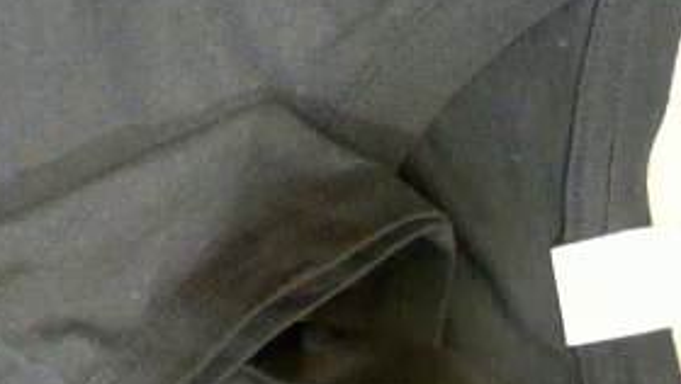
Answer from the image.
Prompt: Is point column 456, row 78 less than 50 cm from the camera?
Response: Yes

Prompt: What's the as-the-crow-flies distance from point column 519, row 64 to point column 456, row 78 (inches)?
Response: Close to 0.6 in.

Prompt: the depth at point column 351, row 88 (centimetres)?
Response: 22.3 cm, roughly.

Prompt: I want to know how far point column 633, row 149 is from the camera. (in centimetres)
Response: 22.4 cm, roughly.

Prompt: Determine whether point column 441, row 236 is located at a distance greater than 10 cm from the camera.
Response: Yes

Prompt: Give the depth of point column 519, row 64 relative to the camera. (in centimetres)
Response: Approximately 22.2 cm.

